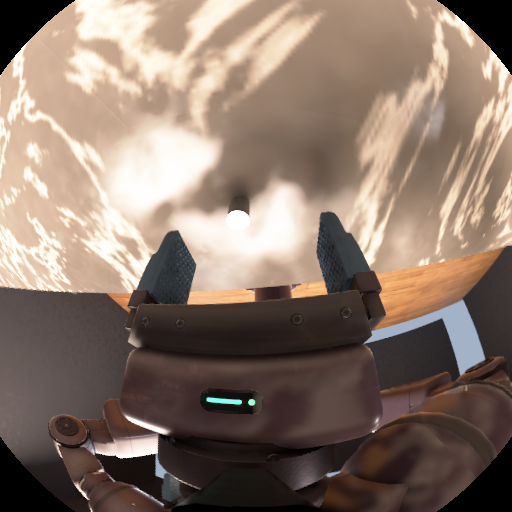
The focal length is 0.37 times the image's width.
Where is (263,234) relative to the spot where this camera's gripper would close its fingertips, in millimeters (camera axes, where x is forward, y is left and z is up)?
(39, -11, 9)

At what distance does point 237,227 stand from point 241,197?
0.079ft

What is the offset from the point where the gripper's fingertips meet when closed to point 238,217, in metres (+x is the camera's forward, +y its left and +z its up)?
(-0.001, 0.008, 0.017)

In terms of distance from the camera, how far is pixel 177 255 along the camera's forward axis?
11.8 cm

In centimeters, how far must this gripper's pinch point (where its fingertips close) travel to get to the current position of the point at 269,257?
6.5

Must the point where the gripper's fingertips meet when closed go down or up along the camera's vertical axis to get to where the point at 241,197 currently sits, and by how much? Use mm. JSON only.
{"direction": "up", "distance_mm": 34}

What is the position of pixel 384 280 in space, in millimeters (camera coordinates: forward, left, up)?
(1982, -1615, -308)

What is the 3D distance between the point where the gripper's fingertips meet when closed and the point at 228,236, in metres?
0.047

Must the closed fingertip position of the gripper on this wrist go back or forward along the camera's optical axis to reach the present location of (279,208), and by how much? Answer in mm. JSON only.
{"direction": "forward", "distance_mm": 19}

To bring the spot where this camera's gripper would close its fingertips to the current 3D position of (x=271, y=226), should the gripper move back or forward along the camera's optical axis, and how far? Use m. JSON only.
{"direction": "forward", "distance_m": 0.032}

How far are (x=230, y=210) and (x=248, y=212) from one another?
1.3cm

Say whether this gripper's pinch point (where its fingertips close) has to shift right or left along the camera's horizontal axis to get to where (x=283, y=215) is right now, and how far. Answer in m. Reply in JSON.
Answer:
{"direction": "right", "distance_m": 0.027}

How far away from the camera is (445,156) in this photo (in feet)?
0.306

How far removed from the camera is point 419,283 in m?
2.105

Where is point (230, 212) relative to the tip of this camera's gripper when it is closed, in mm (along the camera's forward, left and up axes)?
(-3, 14, 20)

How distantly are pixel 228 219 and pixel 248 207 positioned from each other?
0.060ft

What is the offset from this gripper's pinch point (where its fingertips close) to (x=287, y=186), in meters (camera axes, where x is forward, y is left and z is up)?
(0.004, -0.028, 0.042)

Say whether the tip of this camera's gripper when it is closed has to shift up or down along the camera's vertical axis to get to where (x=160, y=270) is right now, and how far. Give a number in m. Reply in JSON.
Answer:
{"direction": "down", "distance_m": 0.018}

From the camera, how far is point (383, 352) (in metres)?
3.890

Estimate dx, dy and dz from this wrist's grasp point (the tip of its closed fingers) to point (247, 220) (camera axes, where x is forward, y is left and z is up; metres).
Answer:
(0.001, 0.002, 0.015)
